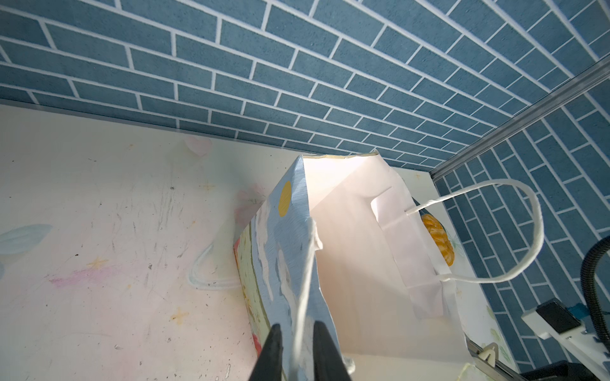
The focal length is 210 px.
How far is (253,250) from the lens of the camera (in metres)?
0.270

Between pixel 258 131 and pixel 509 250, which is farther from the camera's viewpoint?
pixel 509 250

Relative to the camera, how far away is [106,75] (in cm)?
34.9

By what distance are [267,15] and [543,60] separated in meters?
0.610

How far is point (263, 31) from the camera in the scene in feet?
1.080

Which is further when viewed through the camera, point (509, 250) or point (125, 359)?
point (509, 250)

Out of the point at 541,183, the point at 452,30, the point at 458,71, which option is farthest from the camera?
the point at 541,183

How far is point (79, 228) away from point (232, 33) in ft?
1.179

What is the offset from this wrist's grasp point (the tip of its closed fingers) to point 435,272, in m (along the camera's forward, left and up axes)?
(0.111, -0.134, -0.007)

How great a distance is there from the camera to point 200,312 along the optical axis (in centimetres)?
34.1

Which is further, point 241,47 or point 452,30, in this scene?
point 452,30

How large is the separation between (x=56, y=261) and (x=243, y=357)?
0.298 m

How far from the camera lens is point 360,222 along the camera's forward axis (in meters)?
0.267

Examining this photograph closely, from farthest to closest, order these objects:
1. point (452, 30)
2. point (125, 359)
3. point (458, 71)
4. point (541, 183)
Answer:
1. point (541, 183)
2. point (458, 71)
3. point (452, 30)
4. point (125, 359)

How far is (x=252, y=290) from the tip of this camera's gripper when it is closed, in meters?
0.207

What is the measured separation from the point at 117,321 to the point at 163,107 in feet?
1.144

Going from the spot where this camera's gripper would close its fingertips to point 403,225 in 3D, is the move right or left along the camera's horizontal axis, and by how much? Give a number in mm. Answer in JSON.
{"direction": "right", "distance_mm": 115}

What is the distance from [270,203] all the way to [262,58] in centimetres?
28.2

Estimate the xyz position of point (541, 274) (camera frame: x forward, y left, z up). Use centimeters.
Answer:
(60.3, -69.0, -17.3)

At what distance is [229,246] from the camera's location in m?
0.400

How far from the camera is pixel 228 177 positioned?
0.458m

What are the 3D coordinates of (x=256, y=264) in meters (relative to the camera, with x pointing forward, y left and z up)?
(0.258, 0.049, -0.063)

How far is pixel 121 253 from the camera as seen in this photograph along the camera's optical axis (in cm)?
33.2

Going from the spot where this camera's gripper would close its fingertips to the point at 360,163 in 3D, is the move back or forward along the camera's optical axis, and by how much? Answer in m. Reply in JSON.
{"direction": "forward", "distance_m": 0.138}

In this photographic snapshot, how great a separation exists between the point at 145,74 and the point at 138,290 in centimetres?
32.7

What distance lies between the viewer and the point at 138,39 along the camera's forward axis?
0.313 metres

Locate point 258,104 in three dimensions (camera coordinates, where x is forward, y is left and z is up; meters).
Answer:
(0.443, 0.081, 0.200)
